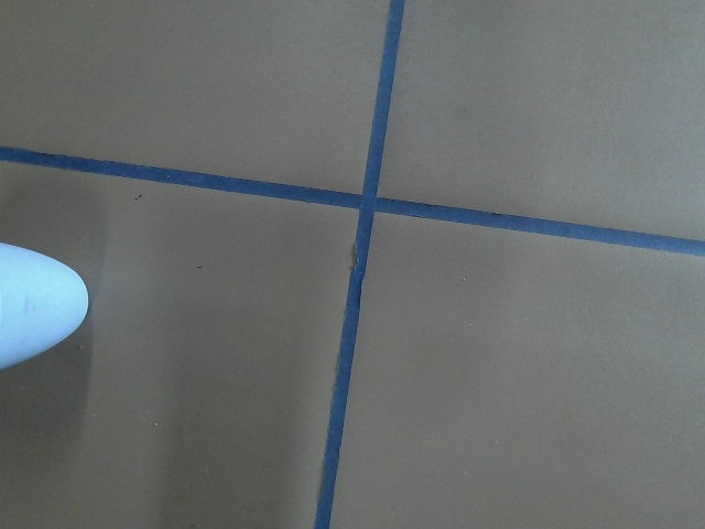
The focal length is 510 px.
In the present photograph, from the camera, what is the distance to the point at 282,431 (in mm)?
348

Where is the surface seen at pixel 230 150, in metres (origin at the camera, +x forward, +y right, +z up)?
(0.356, -0.086, 0.078)

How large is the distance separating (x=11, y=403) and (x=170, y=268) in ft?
0.475

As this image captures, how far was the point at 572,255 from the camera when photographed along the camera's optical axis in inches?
13.78

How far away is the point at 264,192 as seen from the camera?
0.354 metres

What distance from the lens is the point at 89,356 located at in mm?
352

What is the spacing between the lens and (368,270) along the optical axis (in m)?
0.351

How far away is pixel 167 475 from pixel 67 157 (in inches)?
9.13

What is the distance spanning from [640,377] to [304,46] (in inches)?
12.81

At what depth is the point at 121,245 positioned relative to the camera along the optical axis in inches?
13.96

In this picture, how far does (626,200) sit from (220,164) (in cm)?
28.2

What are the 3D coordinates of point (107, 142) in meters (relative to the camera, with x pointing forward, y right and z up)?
(0.357, -0.173, 0.084)

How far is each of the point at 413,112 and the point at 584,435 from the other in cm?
25.0

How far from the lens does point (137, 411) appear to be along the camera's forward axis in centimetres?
35.0

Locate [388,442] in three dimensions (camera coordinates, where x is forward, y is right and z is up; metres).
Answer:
(0.347, 0.023, -0.122)

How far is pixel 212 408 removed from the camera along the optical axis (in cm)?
35.0

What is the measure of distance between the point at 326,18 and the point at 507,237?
199 millimetres

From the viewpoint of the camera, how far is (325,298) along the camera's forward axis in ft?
1.152
